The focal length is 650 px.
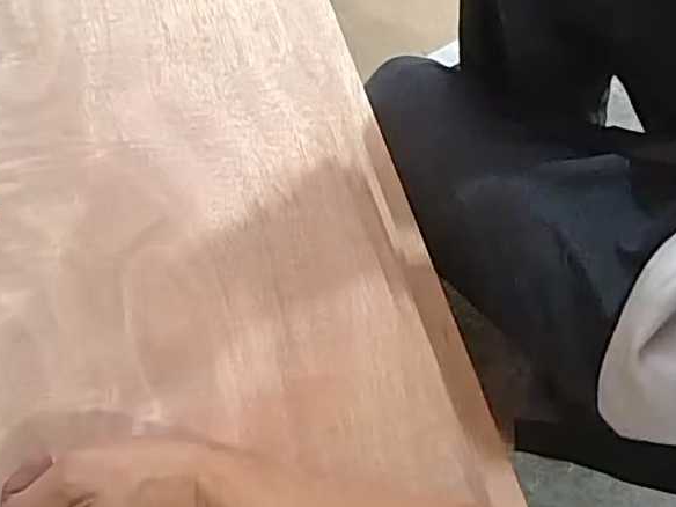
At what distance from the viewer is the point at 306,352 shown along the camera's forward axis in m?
0.391

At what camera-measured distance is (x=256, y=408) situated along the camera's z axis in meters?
0.376

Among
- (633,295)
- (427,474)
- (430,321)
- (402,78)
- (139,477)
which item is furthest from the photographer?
(402,78)

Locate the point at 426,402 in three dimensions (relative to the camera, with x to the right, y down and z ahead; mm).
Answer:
(52, 88, 387)

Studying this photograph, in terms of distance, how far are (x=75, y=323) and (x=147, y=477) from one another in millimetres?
123

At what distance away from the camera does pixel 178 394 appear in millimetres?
377

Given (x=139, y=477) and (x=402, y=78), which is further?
(x=402, y=78)

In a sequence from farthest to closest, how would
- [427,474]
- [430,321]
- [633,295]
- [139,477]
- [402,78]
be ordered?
[402,78] → [430,321] → [633,295] → [427,474] → [139,477]

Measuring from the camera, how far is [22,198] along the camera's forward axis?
0.408 metres

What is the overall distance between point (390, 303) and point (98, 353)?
0.178 meters

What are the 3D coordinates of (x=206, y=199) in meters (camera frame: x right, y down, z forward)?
(-0.083, -0.034, 0.412)

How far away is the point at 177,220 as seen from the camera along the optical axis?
408mm

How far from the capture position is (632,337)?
409mm

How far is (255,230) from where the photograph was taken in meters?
0.409

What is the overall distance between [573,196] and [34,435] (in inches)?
15.36

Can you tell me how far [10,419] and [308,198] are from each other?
0.219 metres

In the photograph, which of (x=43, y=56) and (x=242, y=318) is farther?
(x=43, y=56)

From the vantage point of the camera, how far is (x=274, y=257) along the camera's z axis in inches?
15.91

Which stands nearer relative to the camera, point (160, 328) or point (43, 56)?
point (160, 328)

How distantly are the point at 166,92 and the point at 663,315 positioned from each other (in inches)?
13.56

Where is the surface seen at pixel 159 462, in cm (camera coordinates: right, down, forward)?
(-8.8, 10.3, 31.9)

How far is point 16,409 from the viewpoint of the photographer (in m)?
0.375

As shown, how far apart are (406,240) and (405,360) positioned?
16.0 cm
